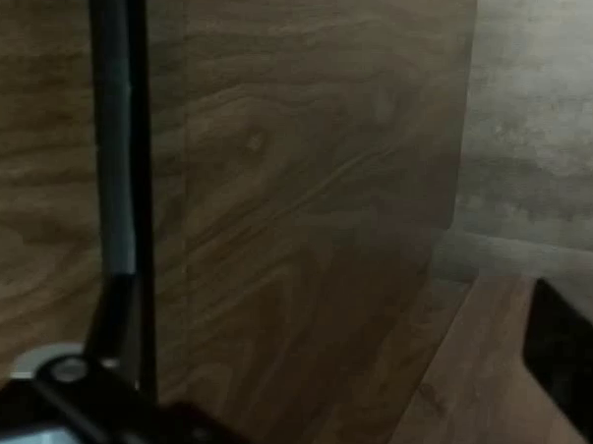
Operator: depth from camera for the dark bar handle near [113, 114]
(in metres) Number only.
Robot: 0.156
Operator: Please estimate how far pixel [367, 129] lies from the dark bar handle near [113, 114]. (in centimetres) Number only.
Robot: 32.6
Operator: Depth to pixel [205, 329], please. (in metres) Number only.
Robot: 0.295
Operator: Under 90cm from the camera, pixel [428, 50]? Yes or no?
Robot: yes
